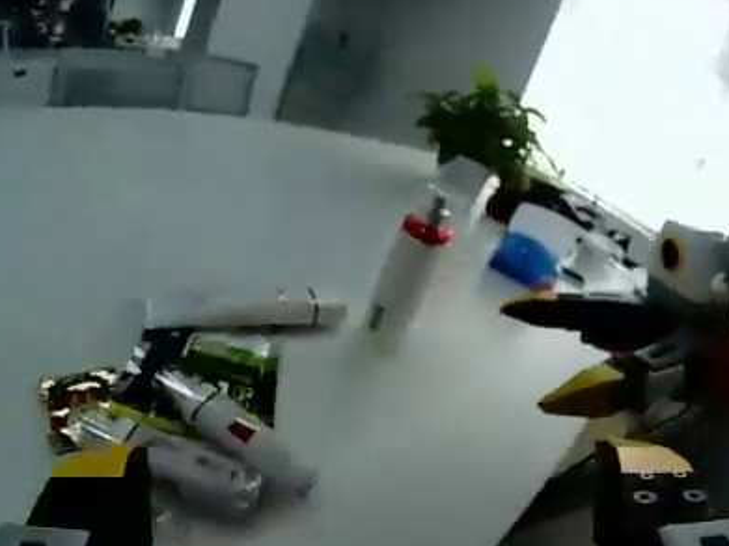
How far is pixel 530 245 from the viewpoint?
67.5cm

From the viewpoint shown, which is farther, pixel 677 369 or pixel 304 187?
pixel 304 187

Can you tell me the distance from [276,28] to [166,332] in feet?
9.219

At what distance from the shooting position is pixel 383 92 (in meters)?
2.783

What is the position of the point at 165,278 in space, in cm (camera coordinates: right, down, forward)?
(-19.8, 0.5, 35.7)

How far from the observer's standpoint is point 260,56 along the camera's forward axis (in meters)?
2.472

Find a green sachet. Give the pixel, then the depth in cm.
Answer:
[222, 364], 29.0 cm

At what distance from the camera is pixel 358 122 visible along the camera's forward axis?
2976 mm

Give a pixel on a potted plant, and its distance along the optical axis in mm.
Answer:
[480,129], 949 mm

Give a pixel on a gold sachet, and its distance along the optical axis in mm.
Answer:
(79,399), 207 mm

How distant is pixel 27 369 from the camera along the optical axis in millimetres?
203

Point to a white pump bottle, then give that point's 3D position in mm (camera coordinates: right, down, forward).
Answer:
(409, 265), at (39, -6, 340)

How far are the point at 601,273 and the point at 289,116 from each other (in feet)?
10.320

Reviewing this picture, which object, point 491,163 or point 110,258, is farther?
point 491,163

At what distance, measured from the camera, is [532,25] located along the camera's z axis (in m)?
2.001

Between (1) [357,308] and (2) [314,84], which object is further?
(2) [314,84]

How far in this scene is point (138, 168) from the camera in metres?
0.557

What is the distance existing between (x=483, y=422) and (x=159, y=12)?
6132 mm

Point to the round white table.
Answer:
(4, 232)

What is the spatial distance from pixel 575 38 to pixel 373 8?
162.5 cm

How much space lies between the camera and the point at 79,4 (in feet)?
7.712

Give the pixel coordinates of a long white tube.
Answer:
(247, 312)

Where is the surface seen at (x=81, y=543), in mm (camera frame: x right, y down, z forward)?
(-153, 145, 132)
